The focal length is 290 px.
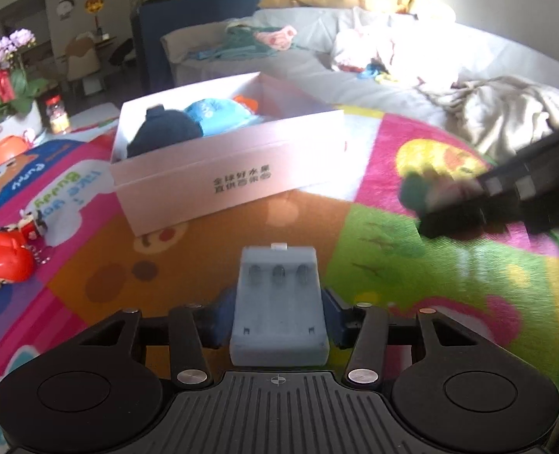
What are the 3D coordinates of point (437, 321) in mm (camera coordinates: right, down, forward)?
(53, 32, 84)

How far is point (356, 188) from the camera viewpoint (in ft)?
0.870

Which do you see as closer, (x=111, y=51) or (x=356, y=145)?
(x=356, y=145)

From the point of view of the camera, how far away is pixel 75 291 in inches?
7.10

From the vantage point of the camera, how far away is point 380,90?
76.3cm

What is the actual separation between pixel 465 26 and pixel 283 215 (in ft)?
3.958

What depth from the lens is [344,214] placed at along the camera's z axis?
238 millimetres

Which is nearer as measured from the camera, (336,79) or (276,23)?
(336,79)

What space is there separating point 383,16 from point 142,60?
1716 mm

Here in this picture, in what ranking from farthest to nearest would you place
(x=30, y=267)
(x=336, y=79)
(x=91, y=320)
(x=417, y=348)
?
(x=336, y=79) > (x=30, y=267) > (x=91, y=320) > (x=417, y=348)

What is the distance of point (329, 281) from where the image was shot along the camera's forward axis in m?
0.187

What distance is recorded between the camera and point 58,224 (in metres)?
0.241

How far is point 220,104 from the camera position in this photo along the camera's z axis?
0.963ft

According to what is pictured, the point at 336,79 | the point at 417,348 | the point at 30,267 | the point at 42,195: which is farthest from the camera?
the point at 336,79

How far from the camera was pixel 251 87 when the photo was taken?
36.8cm

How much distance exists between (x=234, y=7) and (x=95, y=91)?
2.459 m

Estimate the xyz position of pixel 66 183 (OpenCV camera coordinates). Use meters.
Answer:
(-0.276, -0.055, 0.299)

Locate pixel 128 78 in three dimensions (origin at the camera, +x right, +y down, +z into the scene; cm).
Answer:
(-197.7, -194.1, 304.9)

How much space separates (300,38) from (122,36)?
307.1 cm

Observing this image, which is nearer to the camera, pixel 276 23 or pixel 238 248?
pixel 238 248

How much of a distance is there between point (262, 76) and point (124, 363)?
15.28 inches

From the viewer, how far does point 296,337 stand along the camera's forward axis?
0.395ft

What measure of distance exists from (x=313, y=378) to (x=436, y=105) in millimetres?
821
